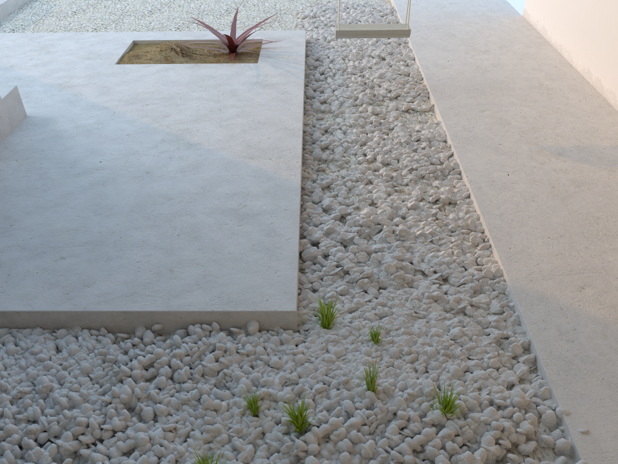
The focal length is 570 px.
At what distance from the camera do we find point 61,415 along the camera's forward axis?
1.71m

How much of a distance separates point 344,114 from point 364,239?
1.41 m

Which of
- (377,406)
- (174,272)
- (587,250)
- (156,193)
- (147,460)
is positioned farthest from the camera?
(156,193)

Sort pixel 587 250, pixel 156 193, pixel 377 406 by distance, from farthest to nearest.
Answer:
1. pixel 156 193
2. pixel 587 250
3. pixel 377 406

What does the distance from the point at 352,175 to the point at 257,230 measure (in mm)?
761

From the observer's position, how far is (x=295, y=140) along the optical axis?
3.15 metres

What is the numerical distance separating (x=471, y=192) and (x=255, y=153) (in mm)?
1115

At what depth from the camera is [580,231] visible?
8.31ft

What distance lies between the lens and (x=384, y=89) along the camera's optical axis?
394 cm

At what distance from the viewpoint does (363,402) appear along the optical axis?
1.77m

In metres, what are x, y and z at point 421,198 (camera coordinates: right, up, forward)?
(0.55, 0.16, 2.84)

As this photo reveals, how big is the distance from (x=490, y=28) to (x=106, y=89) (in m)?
3.17

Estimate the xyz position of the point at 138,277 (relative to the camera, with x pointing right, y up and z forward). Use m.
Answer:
(-0.66, -0.18, 2.19)

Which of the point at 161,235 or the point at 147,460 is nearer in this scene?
the point at 147,460

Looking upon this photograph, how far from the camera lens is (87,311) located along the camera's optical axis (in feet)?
6.68

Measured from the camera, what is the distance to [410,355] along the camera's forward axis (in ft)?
6.36

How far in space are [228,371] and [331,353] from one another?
0.36m

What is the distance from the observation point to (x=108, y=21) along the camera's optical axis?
5.49m

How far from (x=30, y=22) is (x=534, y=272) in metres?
5.17

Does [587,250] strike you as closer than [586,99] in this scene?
Yes

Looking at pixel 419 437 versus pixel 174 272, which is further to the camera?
pixel 174 272

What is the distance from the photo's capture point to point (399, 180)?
298 centimetres

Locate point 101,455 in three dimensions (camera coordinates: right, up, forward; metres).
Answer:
(-0.61, -0.65, 1.61)
